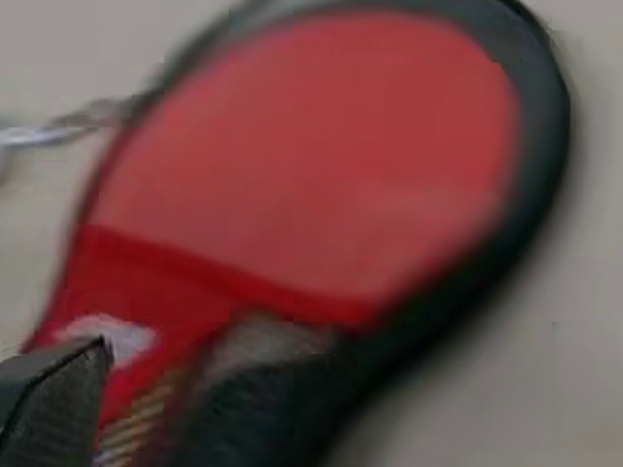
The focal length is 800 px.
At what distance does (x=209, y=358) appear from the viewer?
0.244 meters

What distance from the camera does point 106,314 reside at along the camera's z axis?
0.875 feet

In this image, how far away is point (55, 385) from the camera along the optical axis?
8.4 centimetres

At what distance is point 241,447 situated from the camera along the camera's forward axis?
220 mm

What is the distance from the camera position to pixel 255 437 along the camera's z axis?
221 mm

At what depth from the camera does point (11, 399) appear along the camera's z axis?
75 mm
